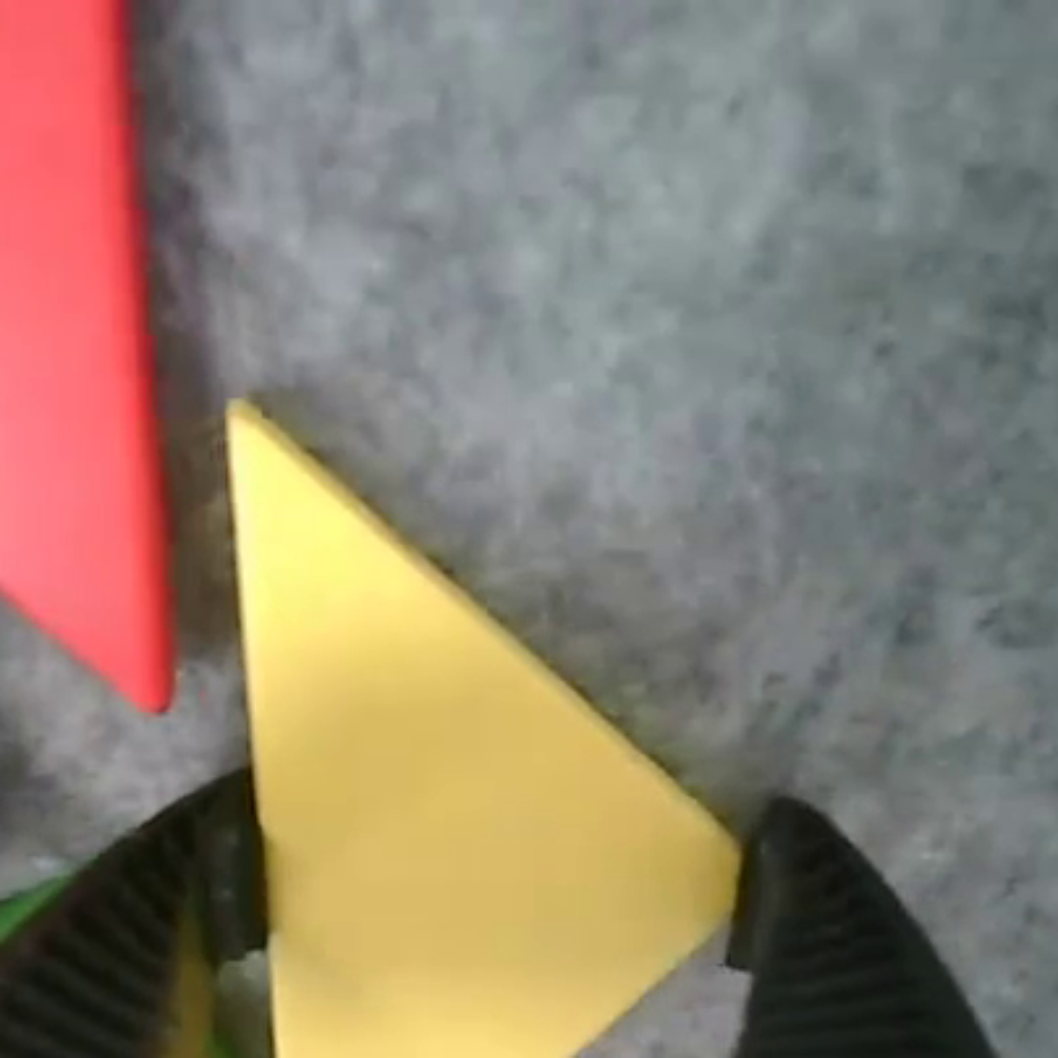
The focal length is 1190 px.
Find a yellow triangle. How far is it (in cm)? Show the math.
Location: (488, 875)
Endpoints: (266, 831), (687, 798)
Apparent size = sqrt((687 - 266)^2 + (831 - 798)^2) = 422 px
Real size ≈ 4.0 cm
Depth = focal length * real size / apparent size = 1190 * 4.0 / 422 = 11.3 cm
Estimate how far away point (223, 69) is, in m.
0.093
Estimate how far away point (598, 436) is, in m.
0.103
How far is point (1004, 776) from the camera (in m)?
0.116
